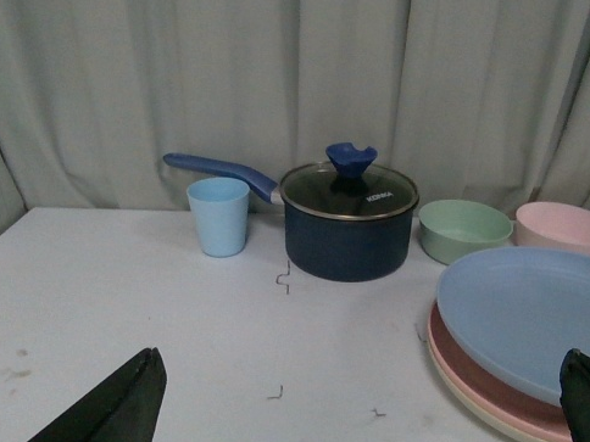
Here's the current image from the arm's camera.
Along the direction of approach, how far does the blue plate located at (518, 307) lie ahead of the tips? Close to 317 millimetres.
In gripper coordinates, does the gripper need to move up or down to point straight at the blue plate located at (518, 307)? You'd move down.
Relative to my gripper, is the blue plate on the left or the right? Right, judging by the image.
